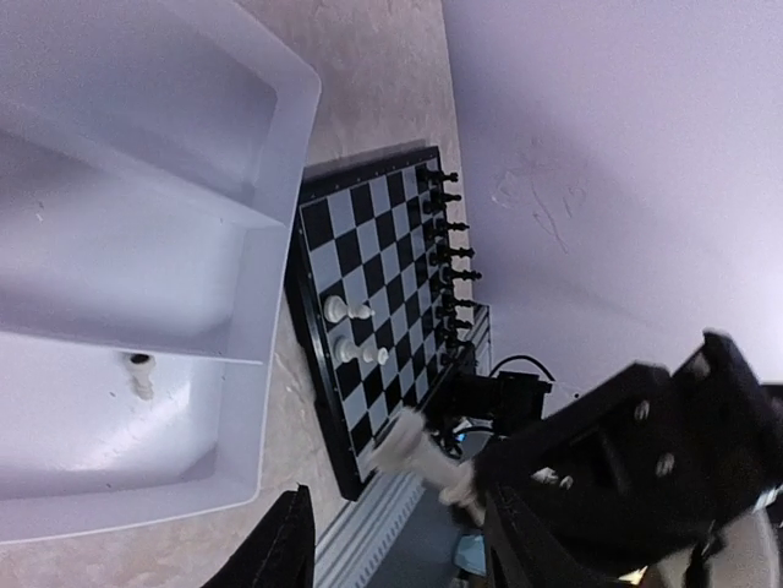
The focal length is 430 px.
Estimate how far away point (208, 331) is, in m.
0.235
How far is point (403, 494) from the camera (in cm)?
49.1
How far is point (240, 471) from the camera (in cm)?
22.8
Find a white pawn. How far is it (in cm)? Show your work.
Pixel: (335, 309)
Edge pixels: (324, 309), (371, 309)
Span in the image = 371 - 324 = 47 px
Real span ≈ 3.4 cm
Depth = focal length * real span / span in the image = 430 * 3.4 / 47 = 31.1 cm
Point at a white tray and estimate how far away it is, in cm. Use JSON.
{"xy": [155, 119], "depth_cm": 19.0}
